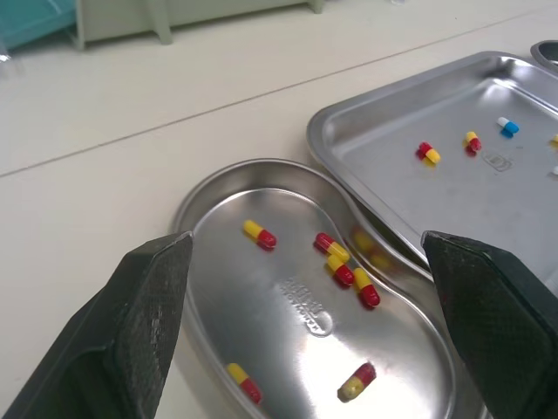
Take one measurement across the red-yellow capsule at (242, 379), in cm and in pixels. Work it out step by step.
Physical span ≈ 2.1 cm
Edge pixels: (229, 364), (260, 400)
Span in the image = √((260 − 229)² + (400 − 364)²) = 48 px
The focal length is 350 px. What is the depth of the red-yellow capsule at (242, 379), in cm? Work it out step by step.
Distance = focal length × physical span / span in the image = 350 × 2.1 / 48 = 15.3 cm
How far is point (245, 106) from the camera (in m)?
0.294
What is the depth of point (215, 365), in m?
0.140
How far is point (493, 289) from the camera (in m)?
0.070
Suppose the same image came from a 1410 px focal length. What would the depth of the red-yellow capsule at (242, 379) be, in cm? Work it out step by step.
Distance = focal length × physical span / span in the image = 1410 × 2.1 / 48 = 61.7 cm
